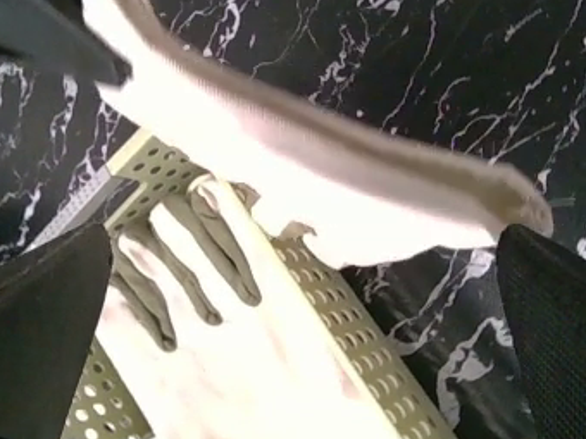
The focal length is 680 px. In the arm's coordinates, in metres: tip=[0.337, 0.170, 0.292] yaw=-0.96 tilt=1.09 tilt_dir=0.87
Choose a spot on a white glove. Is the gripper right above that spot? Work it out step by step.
White glove: pixel (369, 197)
Where the gripper would land: (332, 239)
Gap right in the picture: about 0.012 m
Gap up in the picture: about 0.009 m
Picture right, in the arm's axes = (cos(yaw), sin(yaw)) = (cos(-0.96), sin(-0.96)) = (0.574, -0.819)
Picture up, in the arm's axes = (-sin(yaw), cos(yaw)) = (0.819, 0.574)
Move = gap right * picture right + gap up * picture up = 0.012 * (0.574, -0.819) + 0.009 * (0.819, 0.574) = (0.014, -0.005) m
New position = tip + move = (0.337, 0.170) + (0.014, -0.005) = (0.351, 0.165) m
Length of the move = sqrt(0.014^2 + (-0.005)^2) = 0.015 m
Lined up (within 0.02 m)? 0.015 < 0.02, so yes
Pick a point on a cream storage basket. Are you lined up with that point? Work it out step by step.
Cream storage basket: pixel (104, 429)
Where the gripper would land: (332, 239)
Gap right in the picture: about -0.278 m
Gap up in the picture: about -0.119 m
Picture right, in the arm's axes = (cos(yaw), sin(yaw)) = (cos(-0.96), sin(-0.96)) = (0.574, -0.819)
Picture up, in the arm's axes = (-sin(yaw), cos(yaw)) = (0.819, 0.574)
Move = gap right * picture right + gap up * picture up = -0.278 * (0.574, -0.819) + (-0.119) * (0.819, 0.574) = (-0.257, 0.159) m
New position = tip + move = (0.337, 0.170) + (-0.257, 0.159) = (0.080, 0.329) m
Length of the move = sqrt((-0.257)^2 + 0.159^2) = 0.302 m
Lined up (within 0.02 m)? 0.302 >= 0.02, so no
